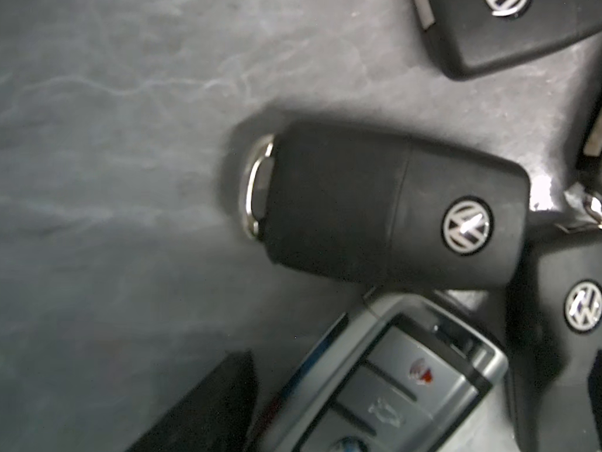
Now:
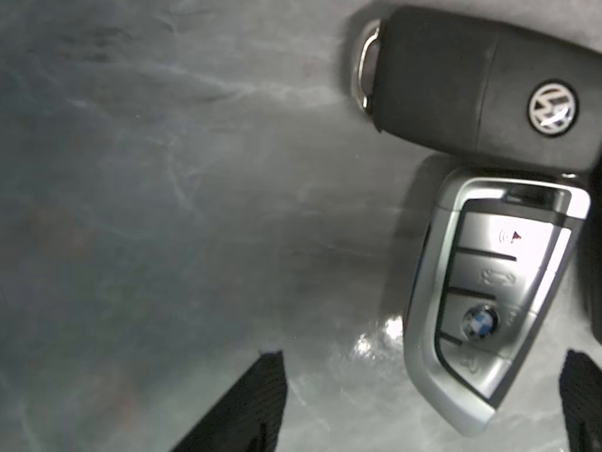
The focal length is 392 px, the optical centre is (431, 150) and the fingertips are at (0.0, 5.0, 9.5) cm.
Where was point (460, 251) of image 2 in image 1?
[368, 368]
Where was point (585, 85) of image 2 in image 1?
[499, 199]
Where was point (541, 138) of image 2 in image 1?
[456, 258]
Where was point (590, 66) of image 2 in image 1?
[503, 179]
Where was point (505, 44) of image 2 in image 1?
[416, 162]
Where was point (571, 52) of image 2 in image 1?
[483, 166]
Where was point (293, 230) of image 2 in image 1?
[165, 382]
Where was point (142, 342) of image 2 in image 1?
out of view
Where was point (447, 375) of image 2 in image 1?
out of view
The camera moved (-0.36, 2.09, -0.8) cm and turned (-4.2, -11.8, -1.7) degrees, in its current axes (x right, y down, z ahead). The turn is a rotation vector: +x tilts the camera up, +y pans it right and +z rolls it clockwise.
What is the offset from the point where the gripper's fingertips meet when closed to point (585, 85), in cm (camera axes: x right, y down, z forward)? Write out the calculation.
Match in image 1: (499, 199)
Lens distortion: small
Without the rotation = (499, 199) rotated by (4.2, 11.8, 1.7) degrees = (585, 175)
Parallax in y = 175 - 85 = 90 px
Pixels from centre = 175 - 150 = 25 px
Depth = (focal length * move down - pixels from centre * move ahead) / parallax = (392 * 2.09 - 25 * (-0.8)) / 90 = (819.28 - (-20)) / 90 = 839.28 / 90 = 9.3 cm
Right of the camera = (x - centre x) * depth / focal length = (585 - 431) * 9.3 / 392 = 3.7 cm
Down from the camera = (y - centre y) * depth / focal length = (85 - 150) * 9.3 / 392 = -1.5 cm
Offset = (right, down, depth) - fingertips = (3.7, -1.5, 9.3) - (0.0, 5.0, 9.5) = (3.7, -6.5, -0.2) cm
If I closed now, would that point be between the fingertips? no
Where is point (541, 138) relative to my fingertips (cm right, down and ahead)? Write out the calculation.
Match in image 1: (456, 258)
Lens distortion: small
Without the rotation = (456, 258) rotated by (4.2, 11.8, 1.7) degrees = (535, 233)
Parallax in y = 233 - 138 = 95 px
Pixels from centre = 233 - 150 = 83 px
Depth = (focal length * move down - pixels from centre * move ahead) / parallax = (392 * 2.09 - 83 * (-0.8)) / 95 = (819.28 - (-66.4)) / 95 = 885.68 / 95 = 9.3 cm
Right of the camera = (x - centre x) * depth / focal length = (541 - 431) * 9.3 / 392 = 2.6 cm
Down from the camera = (y - centre y) * depth / focal length = (138 - 150) * 9.3 / 392 = -0.3 cm
Offset = (right, down, depth) - fingertips = (2.6, -0.3, 9.3) - (0.0, 5.0, 9.5) = (2.6, -5.3, -0.2) cm
If I closed now, would that point be between the fingertips? no
